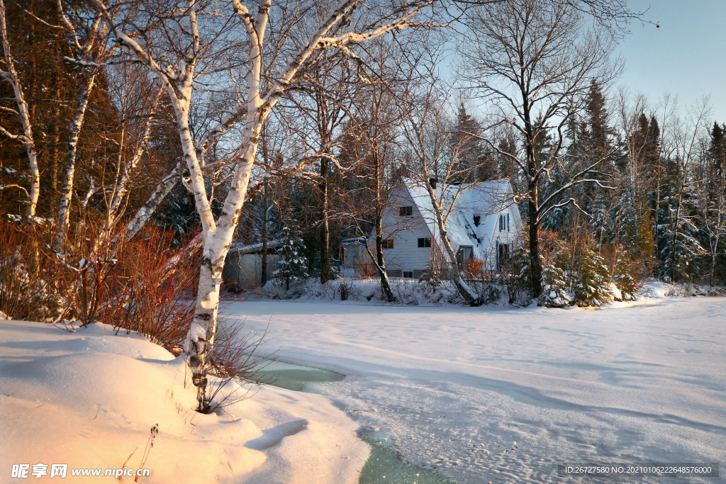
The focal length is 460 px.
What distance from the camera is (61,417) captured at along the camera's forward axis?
2.98 meters

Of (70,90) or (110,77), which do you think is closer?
(110,77)

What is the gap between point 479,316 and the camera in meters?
14.9

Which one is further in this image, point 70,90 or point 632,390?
point 70,90

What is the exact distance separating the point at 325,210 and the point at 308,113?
343 inches

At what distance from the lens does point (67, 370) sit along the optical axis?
3.44m

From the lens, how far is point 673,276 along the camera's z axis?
101 feet

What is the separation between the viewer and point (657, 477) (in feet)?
12.7

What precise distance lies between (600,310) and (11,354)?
1688cm

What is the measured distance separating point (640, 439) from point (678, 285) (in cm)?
2880

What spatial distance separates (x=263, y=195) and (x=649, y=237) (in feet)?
94.1

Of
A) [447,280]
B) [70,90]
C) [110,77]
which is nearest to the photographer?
[110,77]

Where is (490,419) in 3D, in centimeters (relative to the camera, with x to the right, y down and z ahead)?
(149, 207, 537)

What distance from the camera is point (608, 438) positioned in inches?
185

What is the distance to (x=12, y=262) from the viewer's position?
6.42 m

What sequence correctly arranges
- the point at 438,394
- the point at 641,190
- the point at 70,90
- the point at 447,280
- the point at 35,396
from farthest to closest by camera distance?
the point at 641,190 → the point at 447,280 → the point at 70,90 → the point at 438,394 → the point at 35,396

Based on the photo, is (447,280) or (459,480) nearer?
(459,480)

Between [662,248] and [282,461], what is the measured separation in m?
41.1

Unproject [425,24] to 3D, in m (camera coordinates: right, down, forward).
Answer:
(0.73, -2.55, 5.38)

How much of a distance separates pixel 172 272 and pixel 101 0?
3.11 metres

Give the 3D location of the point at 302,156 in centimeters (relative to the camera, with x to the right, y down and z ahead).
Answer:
(-91, -128, 692)

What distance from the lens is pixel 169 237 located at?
285 inches

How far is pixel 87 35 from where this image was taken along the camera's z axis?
999 cm
